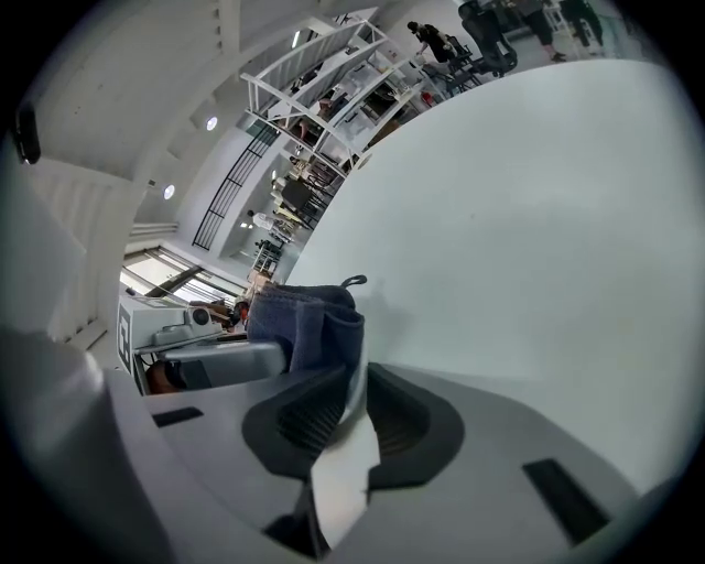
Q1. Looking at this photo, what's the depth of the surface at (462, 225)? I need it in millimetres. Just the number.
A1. 104

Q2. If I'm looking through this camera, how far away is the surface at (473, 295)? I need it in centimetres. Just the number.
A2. 7.9

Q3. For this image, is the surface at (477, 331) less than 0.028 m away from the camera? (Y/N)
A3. N

